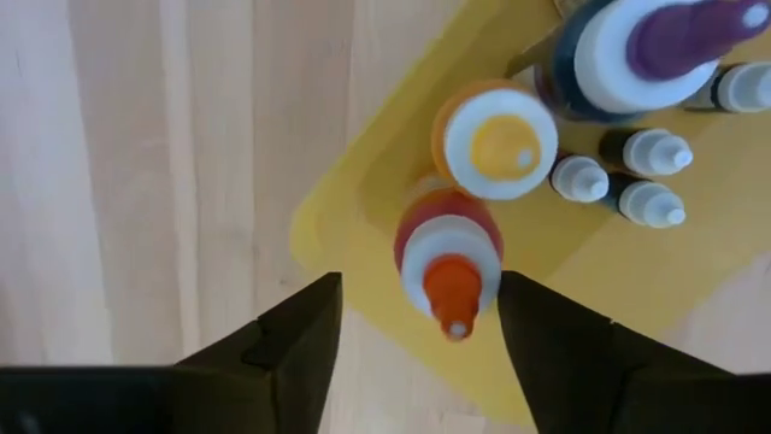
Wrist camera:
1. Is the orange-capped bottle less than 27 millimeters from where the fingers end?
Yes
